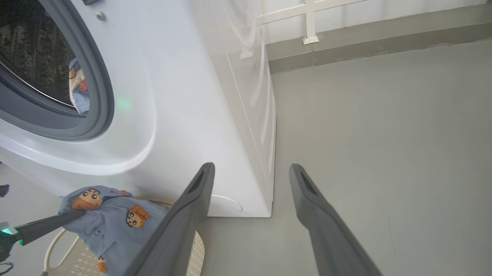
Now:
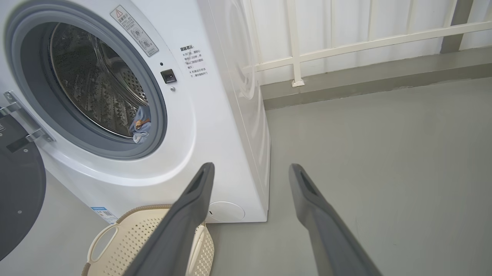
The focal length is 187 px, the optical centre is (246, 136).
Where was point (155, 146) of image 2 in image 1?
[104, 122]
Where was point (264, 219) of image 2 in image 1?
[267, 214]
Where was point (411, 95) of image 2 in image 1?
[450, 54]
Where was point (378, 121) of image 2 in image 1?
[411, 86]
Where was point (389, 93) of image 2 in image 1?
[423, 52]
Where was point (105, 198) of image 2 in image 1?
[67, 187]
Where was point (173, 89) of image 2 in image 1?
[101, 17]
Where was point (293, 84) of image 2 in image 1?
[304, 41]
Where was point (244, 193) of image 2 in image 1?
[239, 186]
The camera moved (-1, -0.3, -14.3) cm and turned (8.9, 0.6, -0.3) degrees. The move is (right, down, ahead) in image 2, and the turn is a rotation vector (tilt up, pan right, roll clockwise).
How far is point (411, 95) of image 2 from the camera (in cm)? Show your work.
Match in image 1: (450, 54)
Lens distortion: too large to triangulate
Depth ≈ 83.1 cm
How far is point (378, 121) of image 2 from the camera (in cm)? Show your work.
Match in image 1: (411, 86)
Lens distortion: too large to triangulate
Depth ≈ 74.1 cm
